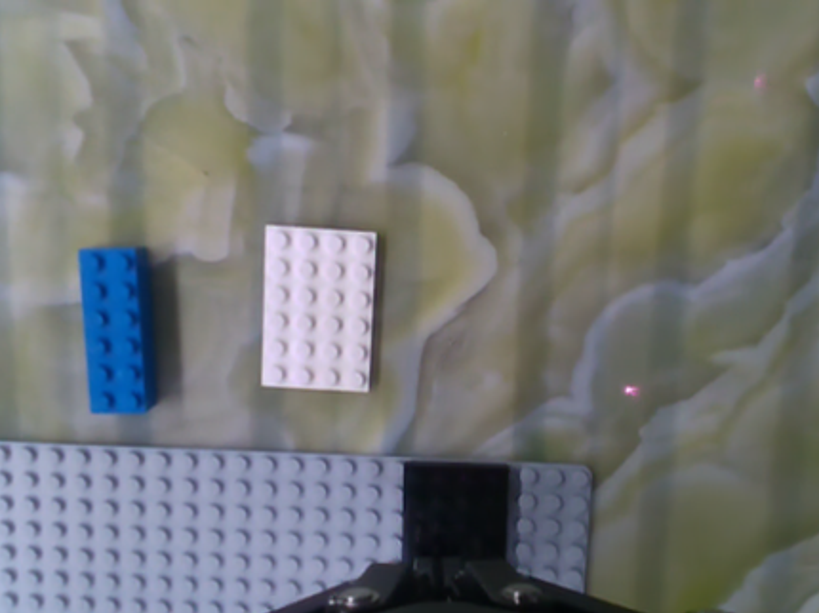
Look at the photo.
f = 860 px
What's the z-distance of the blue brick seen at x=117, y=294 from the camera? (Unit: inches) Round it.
10 inches

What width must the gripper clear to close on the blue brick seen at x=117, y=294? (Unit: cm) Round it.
2 centimetres

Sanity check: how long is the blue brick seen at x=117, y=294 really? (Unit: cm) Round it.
5 centimetres

